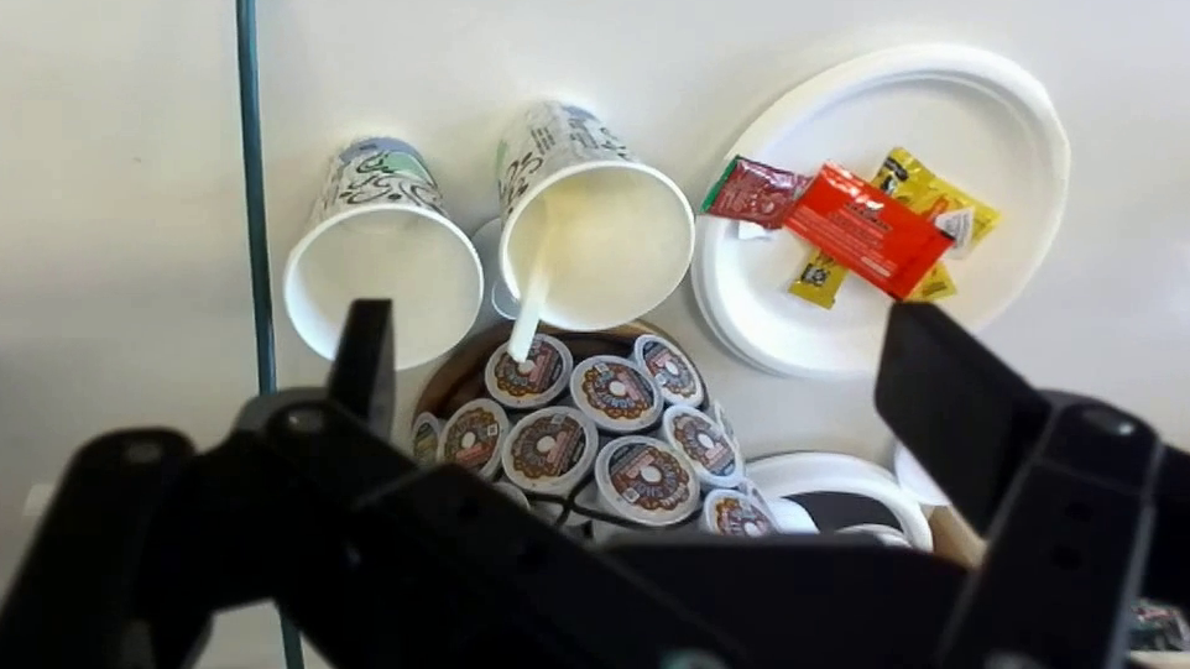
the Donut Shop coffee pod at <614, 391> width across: 5 centimeters
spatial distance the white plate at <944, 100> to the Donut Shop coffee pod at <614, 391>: 25 centimeters
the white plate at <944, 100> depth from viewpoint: 51 centimeters
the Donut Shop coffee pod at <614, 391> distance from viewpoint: 48 centimeters
